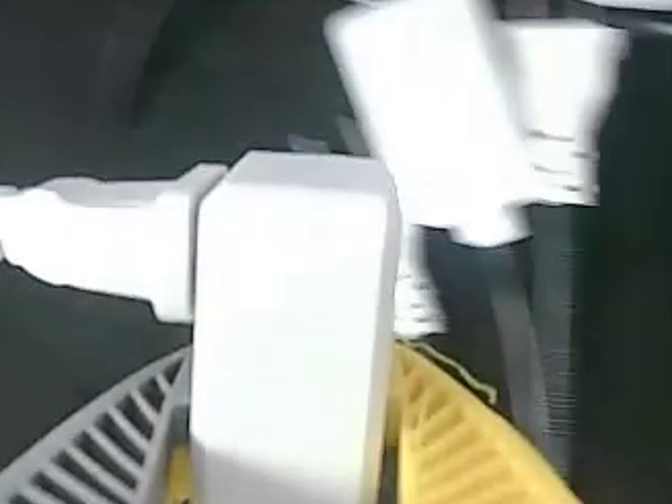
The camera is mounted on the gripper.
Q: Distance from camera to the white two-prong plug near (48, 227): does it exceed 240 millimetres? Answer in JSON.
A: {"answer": false}
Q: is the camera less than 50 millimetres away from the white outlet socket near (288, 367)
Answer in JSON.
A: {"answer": false}
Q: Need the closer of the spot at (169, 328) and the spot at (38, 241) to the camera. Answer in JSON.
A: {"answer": "spot at (38, 241)"}
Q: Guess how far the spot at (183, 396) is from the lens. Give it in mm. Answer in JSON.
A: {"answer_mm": 118}
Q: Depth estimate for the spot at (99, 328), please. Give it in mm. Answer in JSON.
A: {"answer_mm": 259}
